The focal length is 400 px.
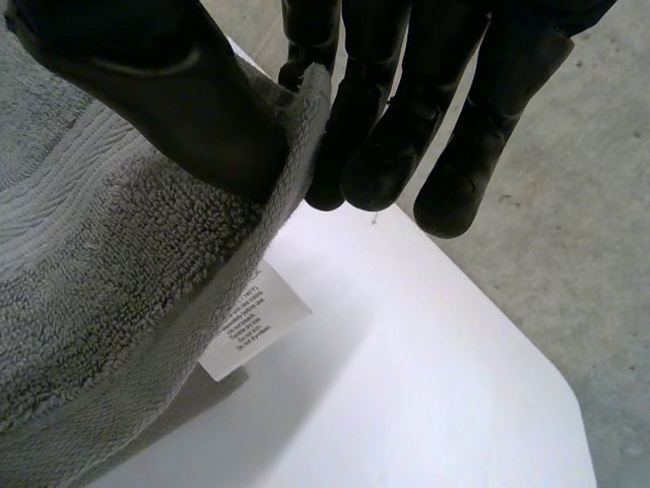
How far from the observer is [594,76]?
1.438 feet

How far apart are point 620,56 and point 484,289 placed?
0.30m

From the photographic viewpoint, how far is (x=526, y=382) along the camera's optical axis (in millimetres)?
419

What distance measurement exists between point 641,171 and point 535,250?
0.14 meters

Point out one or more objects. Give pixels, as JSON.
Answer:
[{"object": "towel", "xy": [92, 286]}, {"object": "white label", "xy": [249, 320]}]

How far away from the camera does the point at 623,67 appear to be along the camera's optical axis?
0.43 metres

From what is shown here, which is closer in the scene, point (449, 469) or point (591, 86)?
point (449, 469)

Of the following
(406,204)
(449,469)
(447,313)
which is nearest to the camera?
(449,469)

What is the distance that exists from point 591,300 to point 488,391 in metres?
0.24

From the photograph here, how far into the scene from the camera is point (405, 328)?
1.100ft

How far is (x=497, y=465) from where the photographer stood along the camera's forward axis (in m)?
0.28

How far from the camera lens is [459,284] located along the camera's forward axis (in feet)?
1.65

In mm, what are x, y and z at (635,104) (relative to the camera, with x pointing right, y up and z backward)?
(339, 147, -428)

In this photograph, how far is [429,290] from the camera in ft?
1.40

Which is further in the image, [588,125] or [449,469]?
[588,125]

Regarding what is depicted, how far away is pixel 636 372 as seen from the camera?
0.48m

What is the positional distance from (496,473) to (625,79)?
422 millimetres

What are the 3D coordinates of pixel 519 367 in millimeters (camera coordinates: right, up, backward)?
(217, -139, -436)
